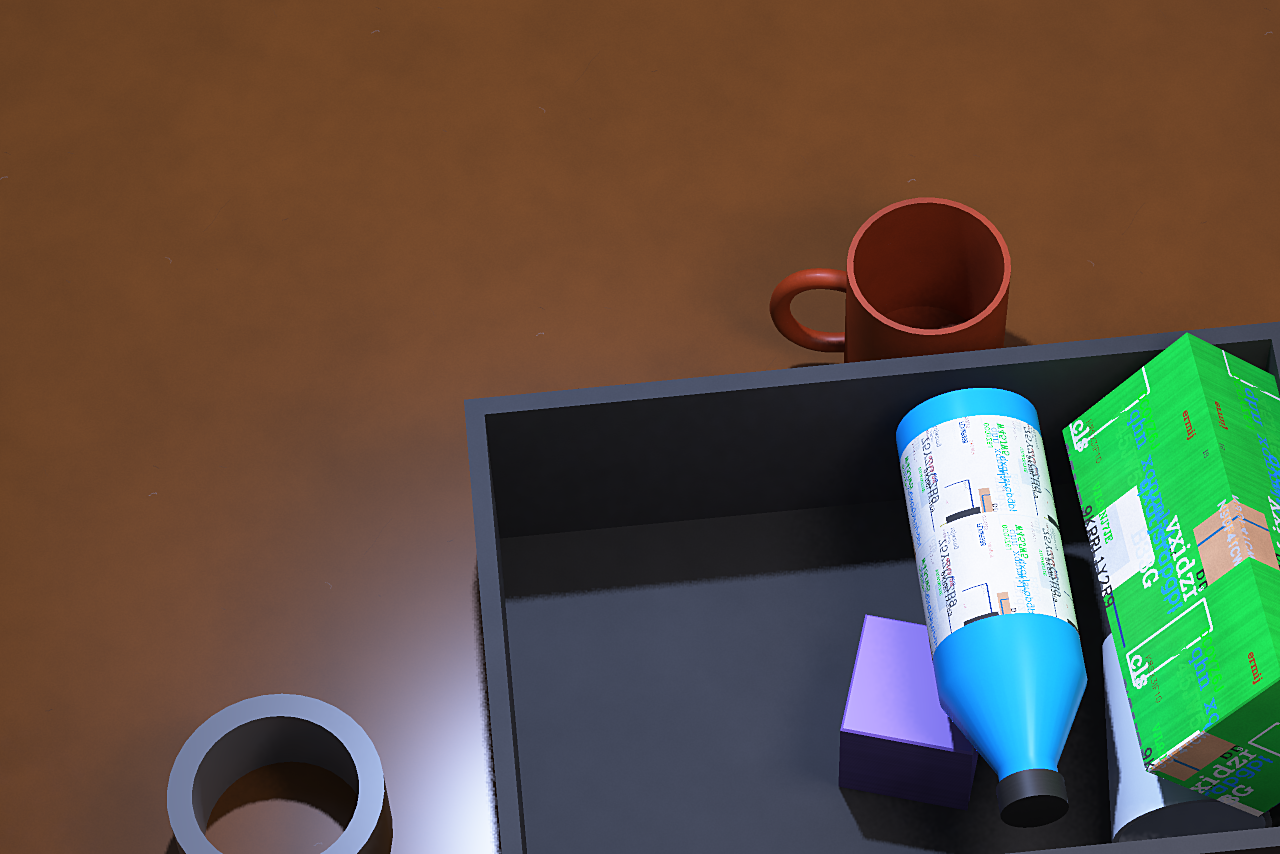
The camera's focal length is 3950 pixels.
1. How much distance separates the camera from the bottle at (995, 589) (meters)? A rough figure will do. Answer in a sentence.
The depth is 1.7 meters.
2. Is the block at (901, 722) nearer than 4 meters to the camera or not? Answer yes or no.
yes
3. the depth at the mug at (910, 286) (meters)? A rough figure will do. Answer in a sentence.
It's 1.9 meters away.
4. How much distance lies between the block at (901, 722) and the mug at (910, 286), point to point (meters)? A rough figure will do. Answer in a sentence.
I'd say 0.3 meters.
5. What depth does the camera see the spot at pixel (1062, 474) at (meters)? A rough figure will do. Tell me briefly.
Somewhere near 1.9 meters.
